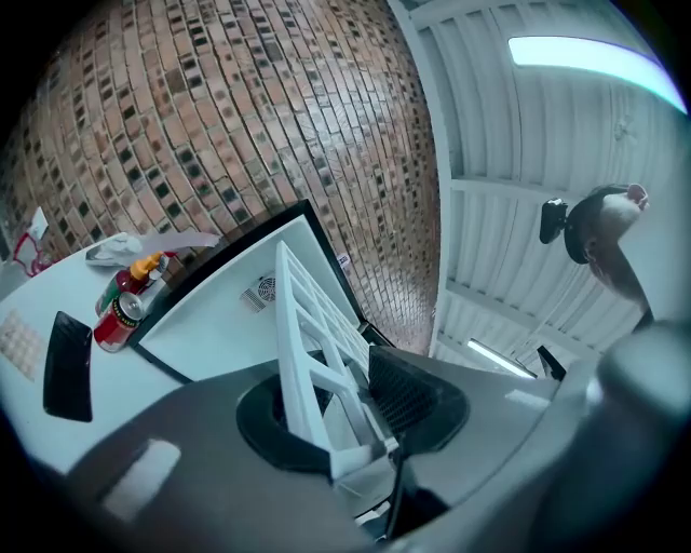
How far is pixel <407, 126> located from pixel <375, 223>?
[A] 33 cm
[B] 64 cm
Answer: B
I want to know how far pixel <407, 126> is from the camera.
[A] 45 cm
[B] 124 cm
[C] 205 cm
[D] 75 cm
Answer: D
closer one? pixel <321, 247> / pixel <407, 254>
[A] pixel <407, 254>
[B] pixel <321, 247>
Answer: B
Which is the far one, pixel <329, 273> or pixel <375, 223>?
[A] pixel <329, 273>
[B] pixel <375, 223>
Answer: B
